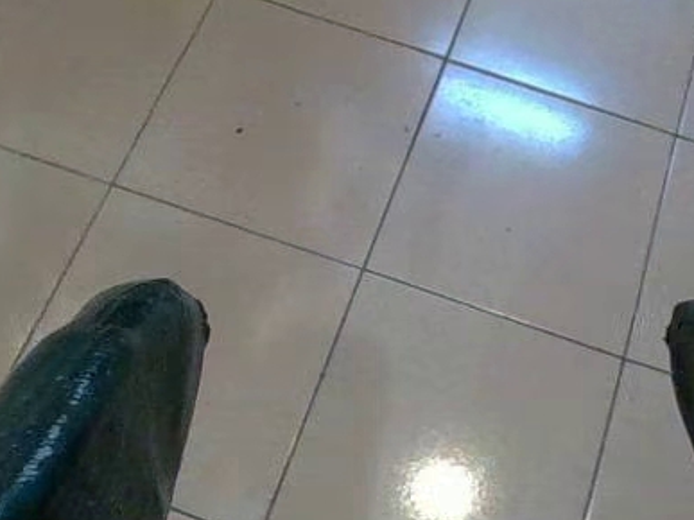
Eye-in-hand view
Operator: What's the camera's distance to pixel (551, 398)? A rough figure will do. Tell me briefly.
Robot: The distance between the lens and pixel (551, 398) is 74 centimetres.
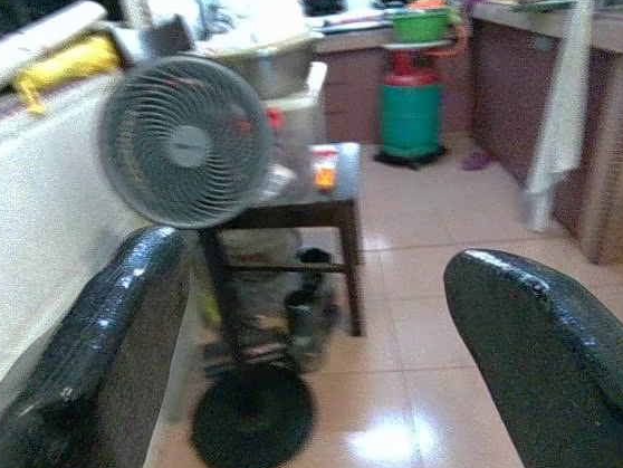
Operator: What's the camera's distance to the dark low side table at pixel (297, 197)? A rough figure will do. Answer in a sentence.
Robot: The distance between the lens and the dark low side table at pixel (297, 197) is 102 centimetres.
